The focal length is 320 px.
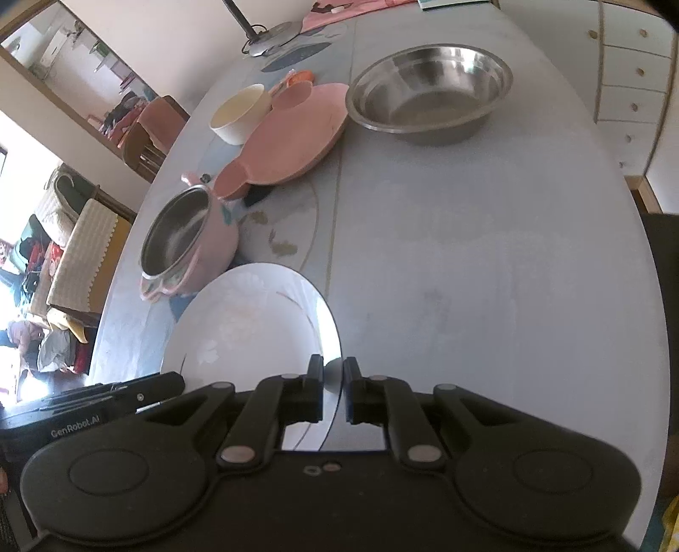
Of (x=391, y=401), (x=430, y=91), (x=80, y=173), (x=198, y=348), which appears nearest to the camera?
(x=391, y=401)

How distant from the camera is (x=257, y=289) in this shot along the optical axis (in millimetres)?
195

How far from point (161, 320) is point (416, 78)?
465 millimetres

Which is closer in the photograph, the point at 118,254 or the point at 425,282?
the point at 425,282

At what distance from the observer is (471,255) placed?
0.240 meters

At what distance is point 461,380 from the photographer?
20.8 centimetres

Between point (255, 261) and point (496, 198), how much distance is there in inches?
10.13

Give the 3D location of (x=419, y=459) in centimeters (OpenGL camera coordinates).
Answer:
(1.7, -3.3, -5.4)

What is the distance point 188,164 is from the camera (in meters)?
0.543

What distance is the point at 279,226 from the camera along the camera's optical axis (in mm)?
349

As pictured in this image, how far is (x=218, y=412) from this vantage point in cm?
7.6

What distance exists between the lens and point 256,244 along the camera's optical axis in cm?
35.4

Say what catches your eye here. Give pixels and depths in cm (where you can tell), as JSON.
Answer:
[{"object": "sofa", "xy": [80, 246], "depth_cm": 141.6}, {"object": "doorway", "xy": [17, 212]}]

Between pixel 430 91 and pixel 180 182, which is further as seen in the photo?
pixel 180 182

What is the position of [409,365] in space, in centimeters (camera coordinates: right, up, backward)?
(5.7, -5.7, -22.9)

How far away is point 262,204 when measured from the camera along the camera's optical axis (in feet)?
1.242

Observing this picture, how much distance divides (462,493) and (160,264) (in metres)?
0.395

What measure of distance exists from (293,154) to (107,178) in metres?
2.045
